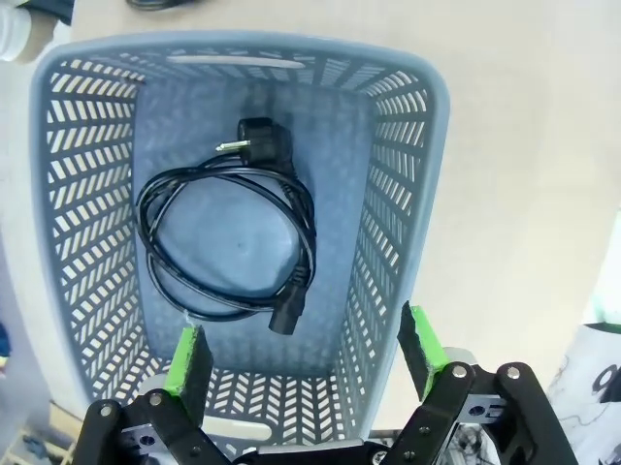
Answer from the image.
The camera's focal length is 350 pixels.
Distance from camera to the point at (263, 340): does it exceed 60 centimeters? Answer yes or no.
no
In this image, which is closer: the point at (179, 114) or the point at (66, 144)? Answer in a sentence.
The point at (66, 144) is closer to the camera.
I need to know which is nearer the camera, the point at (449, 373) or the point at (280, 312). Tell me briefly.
Looks like the point at (449, 373).
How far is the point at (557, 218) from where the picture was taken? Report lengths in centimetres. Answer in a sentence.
Its depth is about 30 centimeters.
